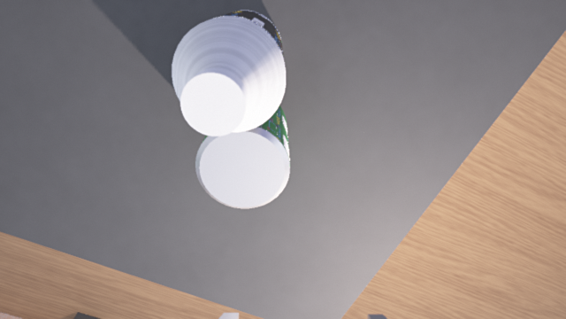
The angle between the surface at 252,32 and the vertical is 29°.
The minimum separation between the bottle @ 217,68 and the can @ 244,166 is 0.004 meters.
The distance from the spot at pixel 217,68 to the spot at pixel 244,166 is 0.113 meters.
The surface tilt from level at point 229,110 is 0°.
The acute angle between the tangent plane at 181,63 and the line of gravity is 30°.
